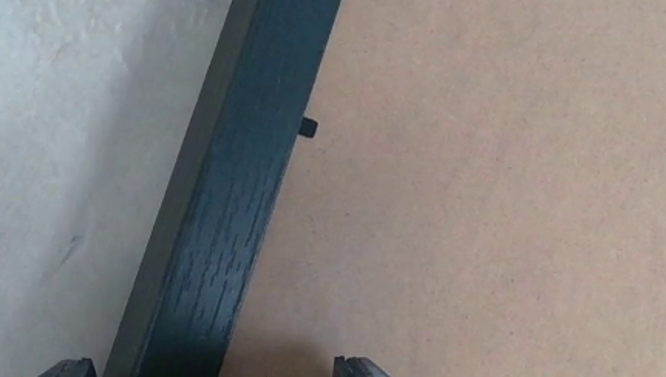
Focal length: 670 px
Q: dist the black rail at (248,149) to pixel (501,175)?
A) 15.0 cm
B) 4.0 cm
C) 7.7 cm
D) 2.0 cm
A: C
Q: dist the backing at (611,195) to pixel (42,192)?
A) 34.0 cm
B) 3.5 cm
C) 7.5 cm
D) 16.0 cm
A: D
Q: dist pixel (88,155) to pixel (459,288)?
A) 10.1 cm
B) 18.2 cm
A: A
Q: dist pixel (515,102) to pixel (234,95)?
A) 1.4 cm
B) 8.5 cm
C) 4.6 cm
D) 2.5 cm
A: B
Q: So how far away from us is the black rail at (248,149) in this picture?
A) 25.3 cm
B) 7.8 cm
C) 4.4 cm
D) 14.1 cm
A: D
